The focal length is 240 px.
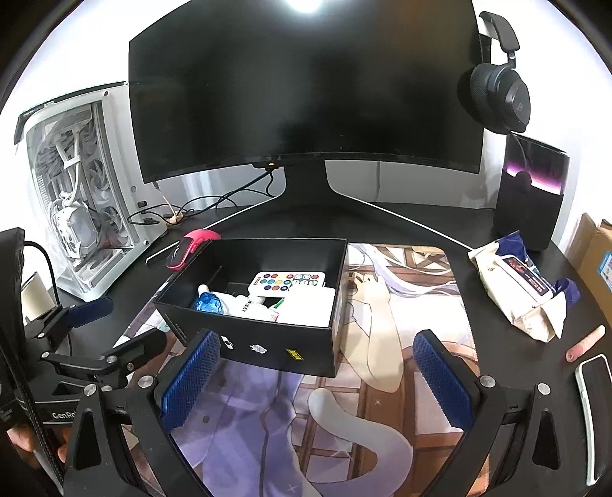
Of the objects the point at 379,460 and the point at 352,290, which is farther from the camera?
the point at 352,290

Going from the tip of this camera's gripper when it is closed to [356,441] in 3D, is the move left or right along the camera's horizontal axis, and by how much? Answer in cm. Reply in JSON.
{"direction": "right", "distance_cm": 3.0}

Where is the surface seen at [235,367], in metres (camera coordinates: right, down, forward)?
(-0.081, 0.101, 0.207)

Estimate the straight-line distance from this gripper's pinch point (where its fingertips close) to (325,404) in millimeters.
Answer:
90

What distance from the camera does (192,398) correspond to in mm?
73

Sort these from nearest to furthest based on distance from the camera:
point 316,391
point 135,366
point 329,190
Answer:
point 135,366
point 316,391
point 329,190

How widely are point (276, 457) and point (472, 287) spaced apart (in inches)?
11.50

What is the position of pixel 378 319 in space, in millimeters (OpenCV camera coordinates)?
(66, 57, 240)

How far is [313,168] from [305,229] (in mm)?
141

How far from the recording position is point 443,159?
0.26 meters

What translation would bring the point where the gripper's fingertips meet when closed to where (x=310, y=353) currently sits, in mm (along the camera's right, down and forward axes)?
(-6, 30, 42)

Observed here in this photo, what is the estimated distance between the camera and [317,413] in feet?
0.54

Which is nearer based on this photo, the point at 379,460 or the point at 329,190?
the point at 379,460

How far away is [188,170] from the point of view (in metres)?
0.34

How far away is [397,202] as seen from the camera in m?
0.50

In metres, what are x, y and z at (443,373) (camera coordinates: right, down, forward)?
(0.050, 0.042, 0.076)

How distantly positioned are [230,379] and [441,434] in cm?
19.6

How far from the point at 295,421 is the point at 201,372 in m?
0.12

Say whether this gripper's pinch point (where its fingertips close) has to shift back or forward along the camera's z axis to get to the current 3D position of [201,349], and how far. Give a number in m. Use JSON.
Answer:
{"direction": "back", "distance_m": 0.040}

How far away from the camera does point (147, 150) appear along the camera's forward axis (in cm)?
32.8

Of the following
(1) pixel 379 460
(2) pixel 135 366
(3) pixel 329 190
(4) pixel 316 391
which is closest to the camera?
(2) pixel 135 366

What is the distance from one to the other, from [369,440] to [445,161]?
0.33m

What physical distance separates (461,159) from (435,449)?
0.34 m

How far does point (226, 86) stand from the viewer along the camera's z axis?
0.821 ft

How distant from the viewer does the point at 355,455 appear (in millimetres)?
132

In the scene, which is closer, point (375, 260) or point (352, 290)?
point (352, 290)

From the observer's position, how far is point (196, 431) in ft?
0.49
